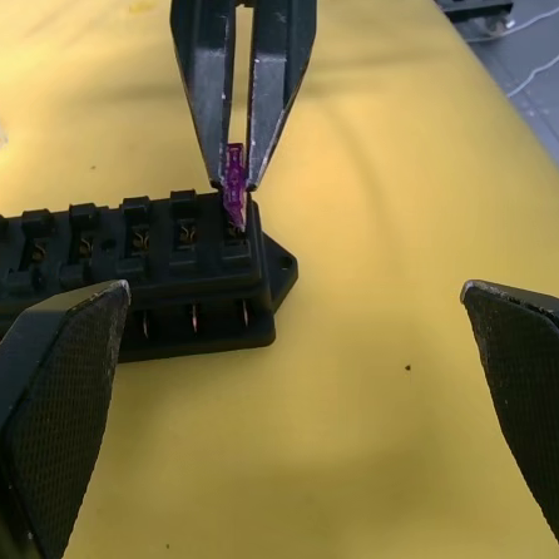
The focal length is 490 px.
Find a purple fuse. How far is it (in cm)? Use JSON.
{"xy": [237, 188], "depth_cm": 12.7}
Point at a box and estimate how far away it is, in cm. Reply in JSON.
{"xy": [124, 271], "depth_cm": 13.6}
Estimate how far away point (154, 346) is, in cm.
14.6
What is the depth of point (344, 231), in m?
0.171
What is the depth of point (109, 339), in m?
0.093
